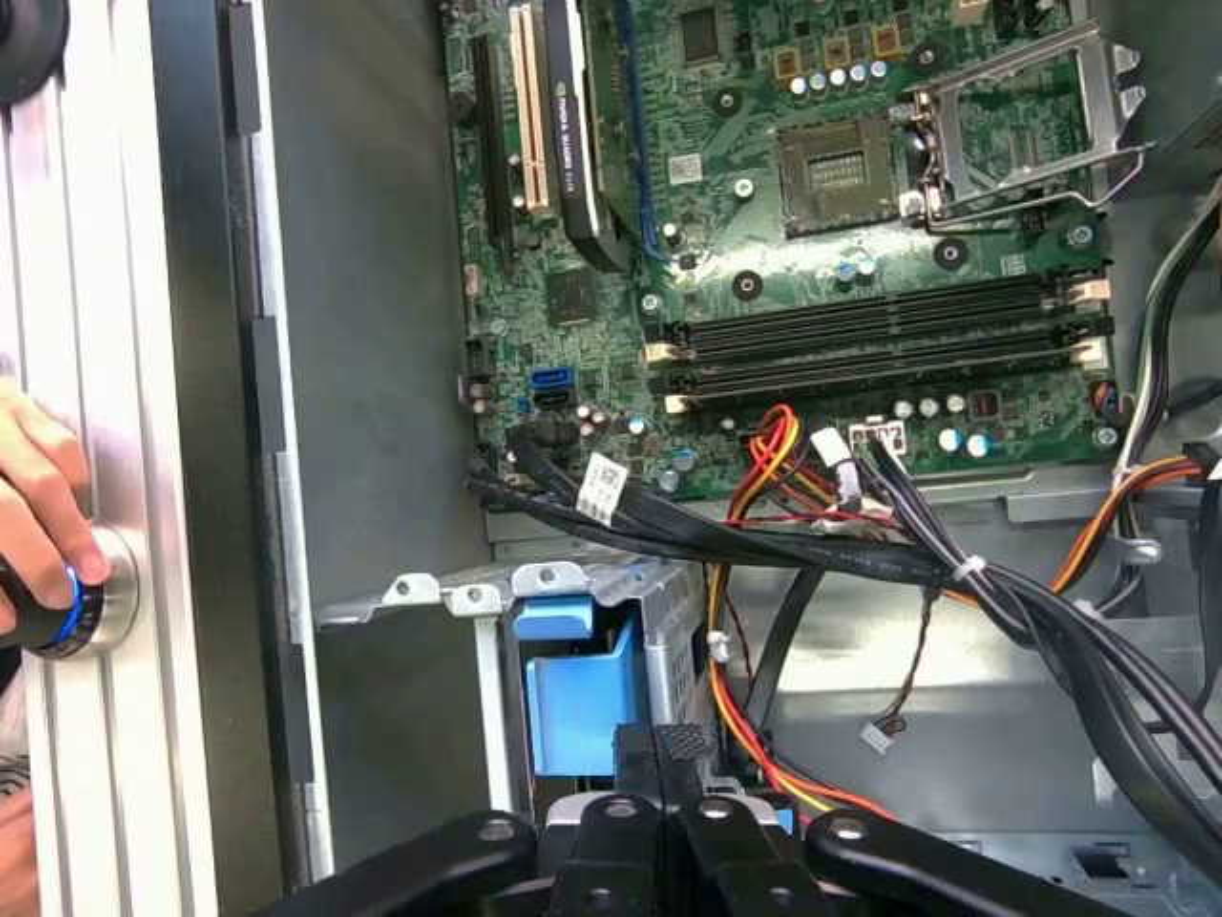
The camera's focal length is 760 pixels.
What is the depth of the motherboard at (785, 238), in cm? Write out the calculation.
Real size ≈ 24.5 cm
Edge pixels: (463, 255), (1100, 222)
Size in the image = √((1100 - 463)² + (255 - 222)²) = 638 px
Distance from the camera = focal length · real size / size in the image = 760 · 24.5 / 638 = 29.2 cm
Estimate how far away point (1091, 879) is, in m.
0.265
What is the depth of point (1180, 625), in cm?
22.1
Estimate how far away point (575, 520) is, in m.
0.249
